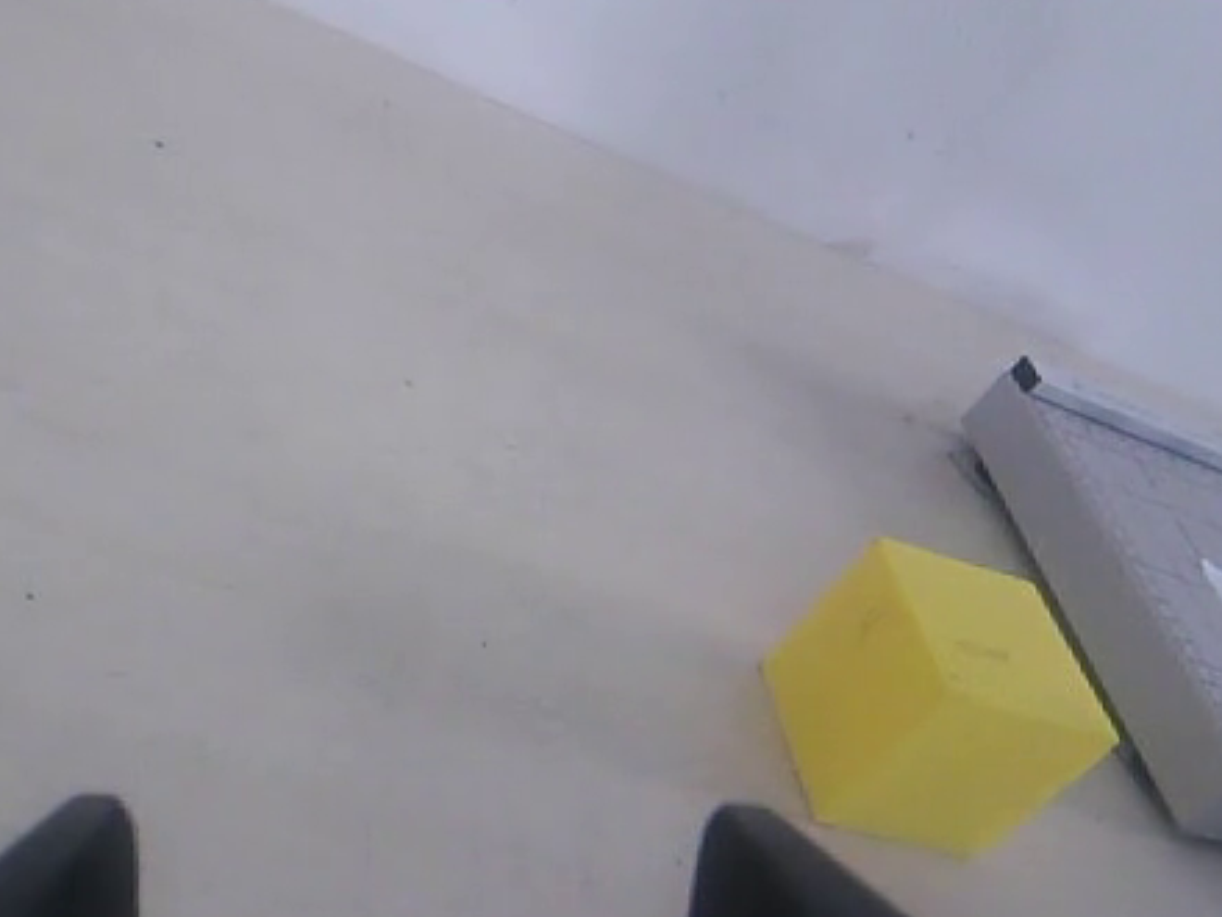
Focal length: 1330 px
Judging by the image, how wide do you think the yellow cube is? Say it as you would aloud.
Nine centimetres
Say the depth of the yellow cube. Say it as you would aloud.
Thirty-five centimetres
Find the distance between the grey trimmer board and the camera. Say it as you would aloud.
Fifty-five centimetres
